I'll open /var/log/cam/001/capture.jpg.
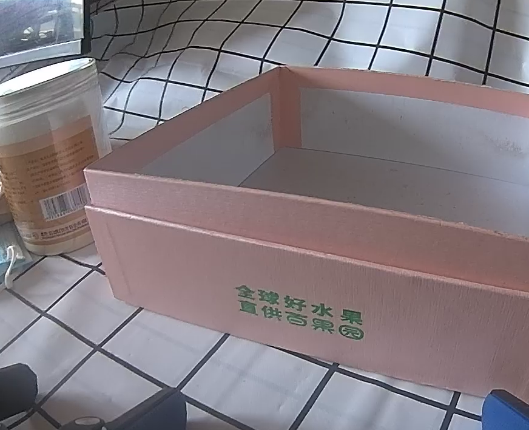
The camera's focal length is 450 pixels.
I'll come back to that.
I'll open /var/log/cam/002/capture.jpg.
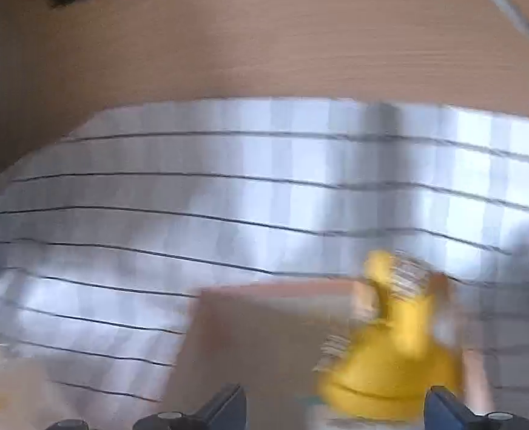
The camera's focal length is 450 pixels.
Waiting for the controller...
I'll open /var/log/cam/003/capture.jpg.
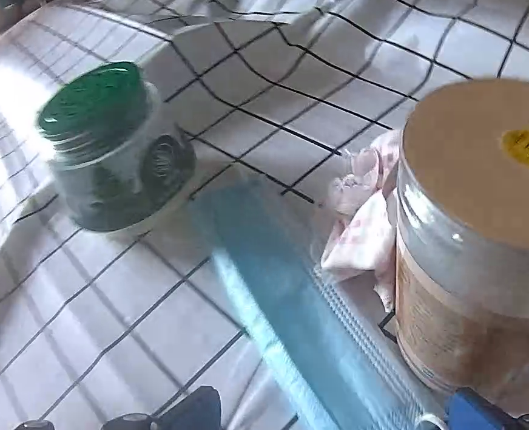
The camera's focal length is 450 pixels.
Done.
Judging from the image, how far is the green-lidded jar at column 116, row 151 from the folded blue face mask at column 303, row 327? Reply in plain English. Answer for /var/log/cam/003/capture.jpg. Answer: That's roughly 126 mm.
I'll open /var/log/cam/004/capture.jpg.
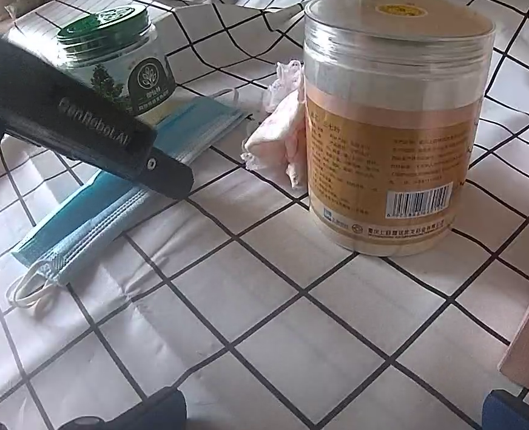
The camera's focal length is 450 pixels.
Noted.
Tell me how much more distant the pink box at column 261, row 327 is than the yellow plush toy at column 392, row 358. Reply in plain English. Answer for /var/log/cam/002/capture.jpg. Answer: 101 mm more distance.
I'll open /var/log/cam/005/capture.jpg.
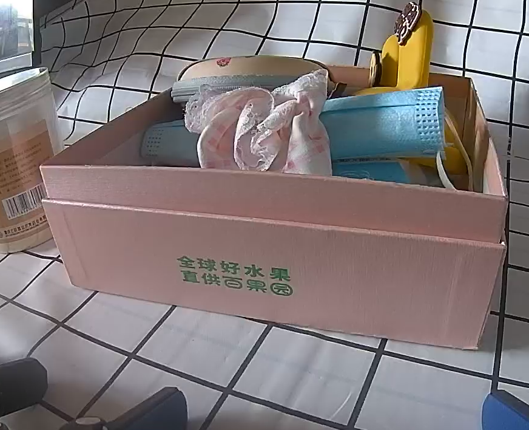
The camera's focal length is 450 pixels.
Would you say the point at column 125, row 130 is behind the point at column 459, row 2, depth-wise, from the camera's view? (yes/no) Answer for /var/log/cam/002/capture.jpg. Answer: yes
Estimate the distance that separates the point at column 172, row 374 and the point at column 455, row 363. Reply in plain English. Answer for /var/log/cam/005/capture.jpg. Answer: My estimate is 109 mm.
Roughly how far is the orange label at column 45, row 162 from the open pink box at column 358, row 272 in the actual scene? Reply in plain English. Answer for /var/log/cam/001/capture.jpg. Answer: I'd say 182 mm.
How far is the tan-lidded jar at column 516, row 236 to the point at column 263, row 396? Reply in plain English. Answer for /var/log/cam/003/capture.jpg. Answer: The distance is about 128 mm.
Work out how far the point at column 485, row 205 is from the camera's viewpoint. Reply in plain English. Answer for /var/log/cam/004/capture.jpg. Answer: The point at column 485, row 205 sits about 216 mm away.
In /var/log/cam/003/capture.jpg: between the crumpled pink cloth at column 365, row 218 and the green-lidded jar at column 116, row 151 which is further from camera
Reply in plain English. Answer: That would be the green-lidded jar.
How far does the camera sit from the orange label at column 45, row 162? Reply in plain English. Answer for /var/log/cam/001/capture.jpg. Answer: Somewhere near 226 mm.
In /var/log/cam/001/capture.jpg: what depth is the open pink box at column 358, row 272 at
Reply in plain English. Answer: Roughly 134 mm.
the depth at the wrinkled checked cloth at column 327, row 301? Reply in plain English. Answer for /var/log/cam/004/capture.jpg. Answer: The camera is 179 mm from the wrinkled checked cloth at column 327, row 301.
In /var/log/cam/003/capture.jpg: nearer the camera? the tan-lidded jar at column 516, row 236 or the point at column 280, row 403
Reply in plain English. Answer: Should be the tan-lidded jar at column 516, row 236.
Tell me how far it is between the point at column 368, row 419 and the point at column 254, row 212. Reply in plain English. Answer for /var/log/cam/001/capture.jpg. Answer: It's about 80 mm.
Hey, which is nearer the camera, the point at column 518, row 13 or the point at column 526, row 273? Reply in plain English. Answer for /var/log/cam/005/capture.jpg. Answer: the point at column 526, row 273
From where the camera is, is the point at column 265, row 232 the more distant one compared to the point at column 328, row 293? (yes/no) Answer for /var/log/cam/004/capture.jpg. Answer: yes
